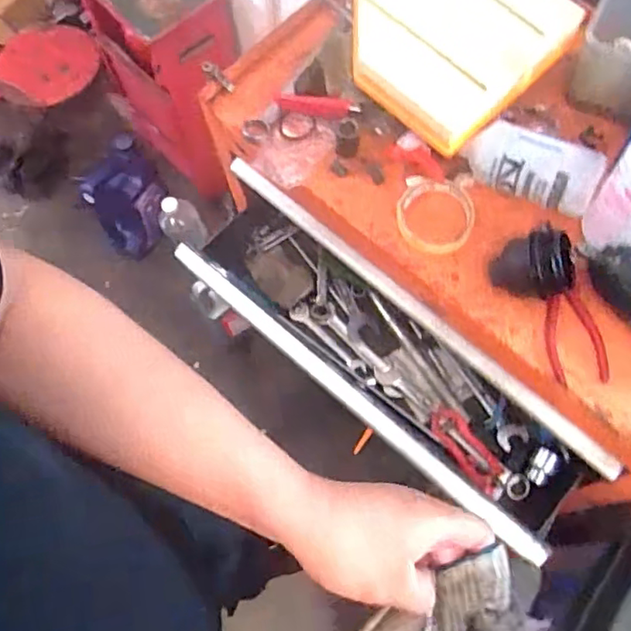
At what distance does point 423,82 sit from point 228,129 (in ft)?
0.830

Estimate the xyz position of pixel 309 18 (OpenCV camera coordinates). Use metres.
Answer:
(-0.007, -0.387, 0.801)

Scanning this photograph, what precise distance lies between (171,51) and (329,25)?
0.798m

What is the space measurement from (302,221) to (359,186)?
117 millimetres

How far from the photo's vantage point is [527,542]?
676 millimetres

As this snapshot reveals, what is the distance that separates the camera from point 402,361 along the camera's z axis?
0.874 m

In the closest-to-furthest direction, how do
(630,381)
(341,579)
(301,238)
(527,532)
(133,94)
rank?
(341,579)
(630,381)
(527,532)
(301,238)
(133,94)

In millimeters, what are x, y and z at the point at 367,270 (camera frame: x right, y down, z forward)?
(67, -57, 770)

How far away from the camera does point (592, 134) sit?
712 mm

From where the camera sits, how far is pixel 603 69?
65.4 centimetres

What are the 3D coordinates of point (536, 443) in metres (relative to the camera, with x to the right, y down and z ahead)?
(0.303, 0.175, 0.800)

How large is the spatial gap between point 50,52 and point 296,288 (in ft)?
4.257

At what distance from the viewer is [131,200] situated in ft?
5.559

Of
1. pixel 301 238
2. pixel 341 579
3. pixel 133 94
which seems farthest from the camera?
pixel 133 94

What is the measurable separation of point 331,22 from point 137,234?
1161 mm

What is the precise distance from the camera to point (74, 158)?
2230mm

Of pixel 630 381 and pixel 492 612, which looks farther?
pixel 630 381

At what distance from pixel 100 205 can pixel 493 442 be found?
1299mm

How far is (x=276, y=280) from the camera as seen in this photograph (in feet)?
3.080

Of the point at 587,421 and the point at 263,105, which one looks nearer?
the point at 587,421

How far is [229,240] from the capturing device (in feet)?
3.216

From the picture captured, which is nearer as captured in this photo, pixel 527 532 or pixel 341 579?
pixel 341 579

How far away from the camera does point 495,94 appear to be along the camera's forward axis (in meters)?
0.640
